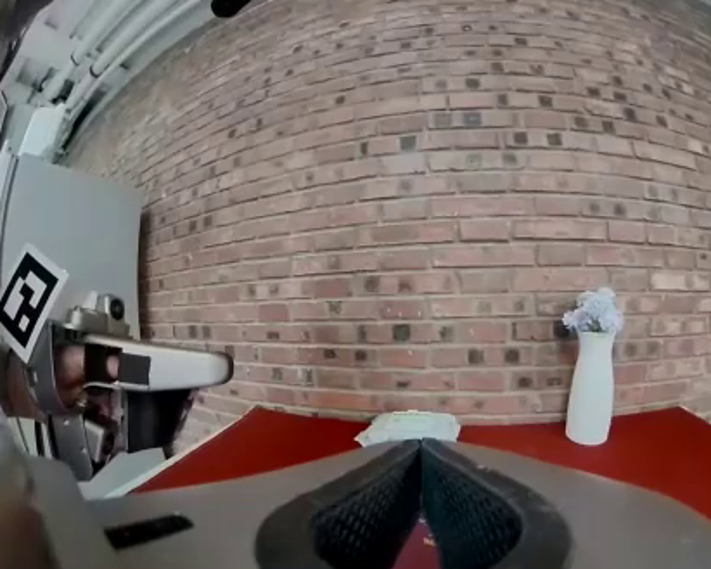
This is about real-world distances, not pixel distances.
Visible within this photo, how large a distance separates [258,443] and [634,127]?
123.9cm

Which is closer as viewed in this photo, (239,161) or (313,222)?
(313,222)

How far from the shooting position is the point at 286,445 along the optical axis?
20.57 inches

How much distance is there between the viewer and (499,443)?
1.378 ft

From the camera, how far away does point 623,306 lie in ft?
1.32

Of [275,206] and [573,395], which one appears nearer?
[573,395]

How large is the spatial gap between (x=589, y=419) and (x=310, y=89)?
3.685 ft

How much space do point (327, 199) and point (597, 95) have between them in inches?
31.15

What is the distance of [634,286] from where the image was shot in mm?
395

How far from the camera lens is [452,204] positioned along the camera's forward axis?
0.57 meters

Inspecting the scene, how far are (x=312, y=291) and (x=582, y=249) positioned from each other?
2.191 feet

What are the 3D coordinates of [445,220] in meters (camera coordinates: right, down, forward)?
(0.201, -0.152, 0.572)

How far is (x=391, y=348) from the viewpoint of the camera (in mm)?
604

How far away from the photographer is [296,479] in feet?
0.22

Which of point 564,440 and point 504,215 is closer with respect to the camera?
point 564,440

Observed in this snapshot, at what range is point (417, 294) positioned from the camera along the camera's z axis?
588 mm

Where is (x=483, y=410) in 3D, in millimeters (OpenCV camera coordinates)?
(290, 297, 515)

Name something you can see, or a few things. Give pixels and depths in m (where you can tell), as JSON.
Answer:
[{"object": "maroon book", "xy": [409, 566]}, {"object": "brick wall", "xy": [457, 223], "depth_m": 0.562}]
